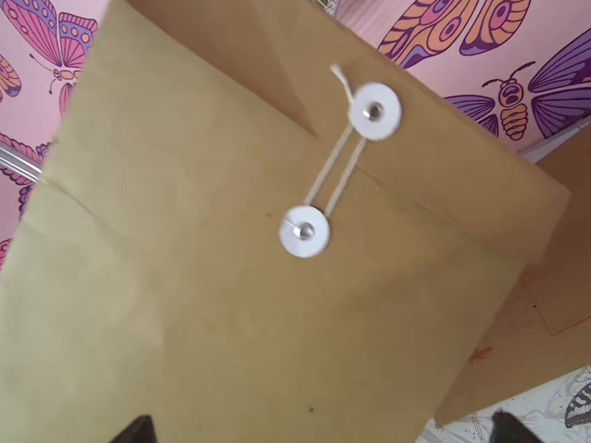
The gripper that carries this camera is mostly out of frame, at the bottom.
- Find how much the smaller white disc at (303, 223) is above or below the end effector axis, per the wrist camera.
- 18 mm up
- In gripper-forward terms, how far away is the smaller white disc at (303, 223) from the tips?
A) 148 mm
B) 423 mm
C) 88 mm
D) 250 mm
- C
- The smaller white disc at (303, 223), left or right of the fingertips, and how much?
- 9 mm to the left
